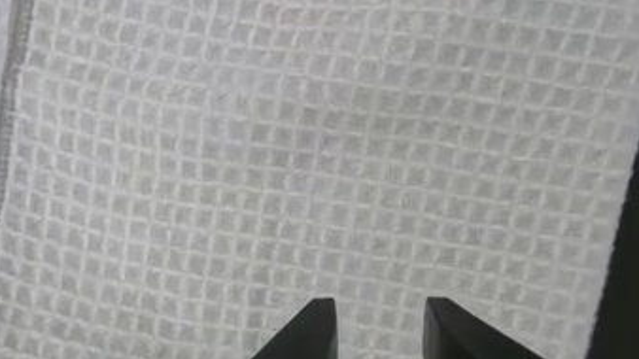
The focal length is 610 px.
The surface at 101,150 sits 0.195m from the camera.
The distance from the camera to the surface at 242,346 is 0.194m.
Relative to the camera, the surface at 636,291 sits at a depth of 0.183m.
From the viewpoint of this photo, the surface at 547,93 is 0.183m away.
From the lens, the surface at 97,273 is about 0.197m away.
From the lens, the surface at 498,267 is about 0.186m away.
The z-distance from the camera to the surface at 307,161 is 0.190m.
